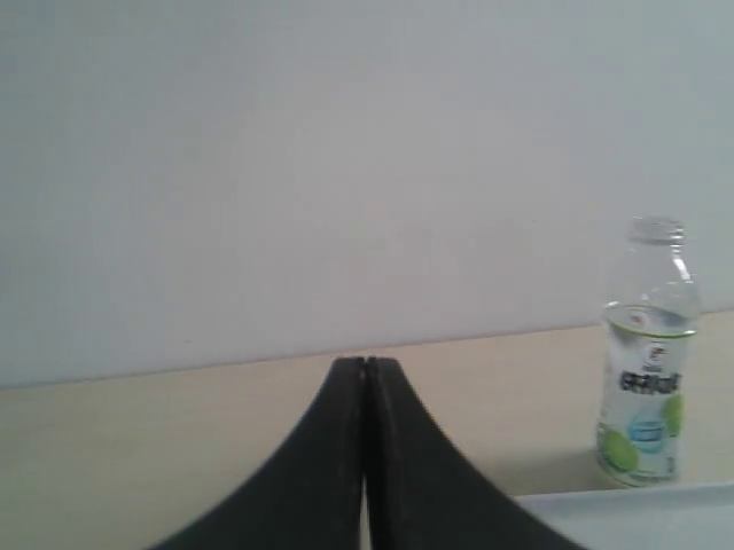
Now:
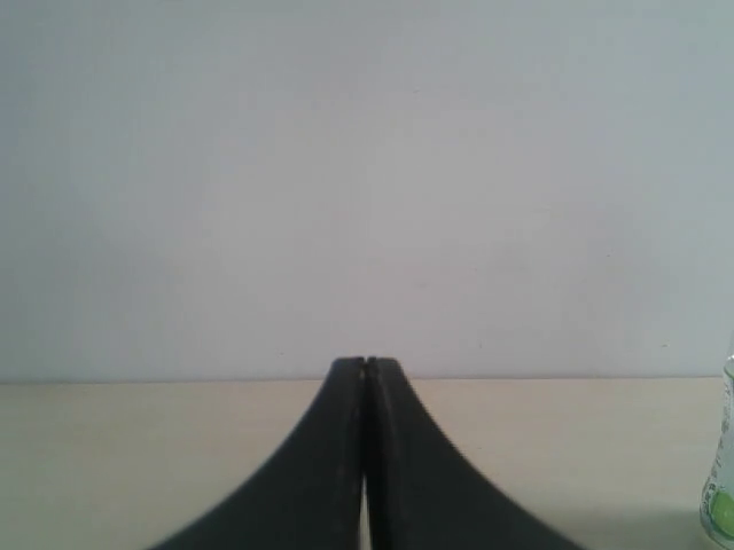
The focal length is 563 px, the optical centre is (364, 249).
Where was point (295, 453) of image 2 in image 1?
on the gripper
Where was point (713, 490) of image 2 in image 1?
[604, 429]
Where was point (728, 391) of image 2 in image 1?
[608, 337]
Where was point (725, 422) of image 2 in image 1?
[607, 365]
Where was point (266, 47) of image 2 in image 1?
[147, 24]
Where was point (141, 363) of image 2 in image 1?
[39, 368]
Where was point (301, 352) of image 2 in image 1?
[213, 340]
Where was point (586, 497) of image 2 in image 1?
[494, 448]
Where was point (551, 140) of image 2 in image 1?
[445, 112]
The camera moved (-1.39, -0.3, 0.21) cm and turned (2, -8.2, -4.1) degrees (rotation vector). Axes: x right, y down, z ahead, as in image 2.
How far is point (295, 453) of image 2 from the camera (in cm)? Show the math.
Match in image 1: it moves with the camera, so can't triangulate
Depth ≈ 8.0 cm
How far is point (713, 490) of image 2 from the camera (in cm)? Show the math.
Match in image 1: (604, 429)
Lens distortion: small
Corrected for the turn = (604, 429) rotated by (-2, 8.2, 4.1) degrees = (694, 487)
Disparity in x = 694 - 713 = -19 px
Pixels from centre = 694 - 364 = 330 px
Depth = (focal length * move right - pixels from centre * move ahead) / disparity = (563 * (-1.39) - 330 * 0.21) / (-19) = (-782.57 - 69.3) / (-19) = -851.87 / (-19) = 44.8 cm
